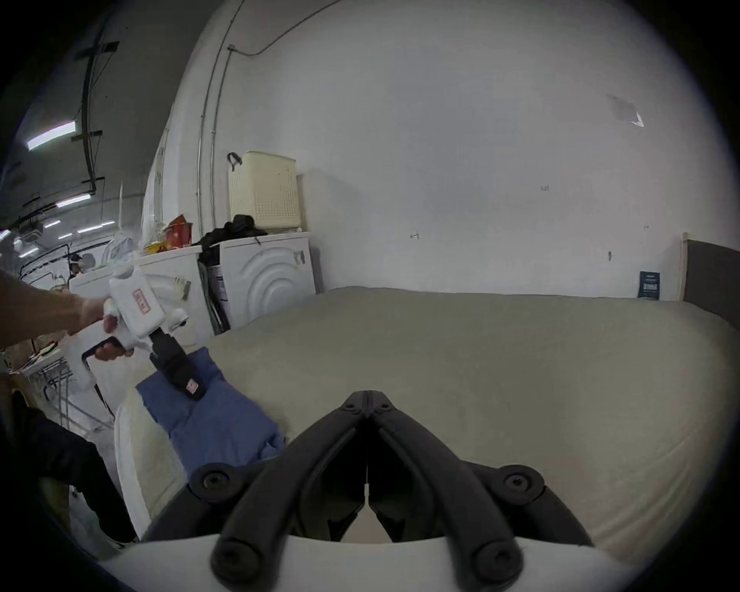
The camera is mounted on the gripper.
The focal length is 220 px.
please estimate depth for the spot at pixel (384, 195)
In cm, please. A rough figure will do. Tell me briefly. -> The spot at pixel (384, 195) is at a depth of 105 centimetres.
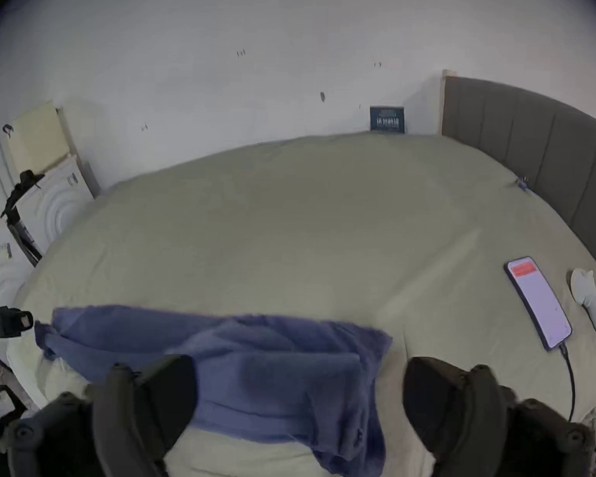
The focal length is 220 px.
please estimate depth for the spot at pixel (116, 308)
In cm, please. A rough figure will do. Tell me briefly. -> The spot at pixel (116, 308) is at a depth of 28 centimetres.
